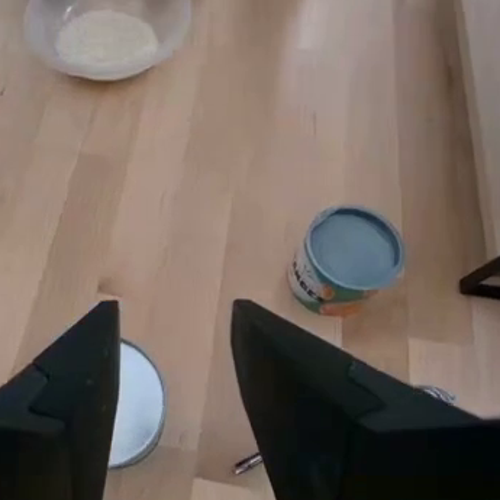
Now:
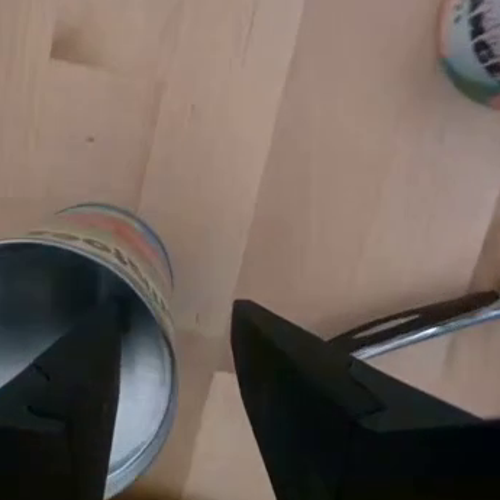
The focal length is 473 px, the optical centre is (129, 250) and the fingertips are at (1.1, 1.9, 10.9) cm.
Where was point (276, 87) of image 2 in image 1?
[213, 304]
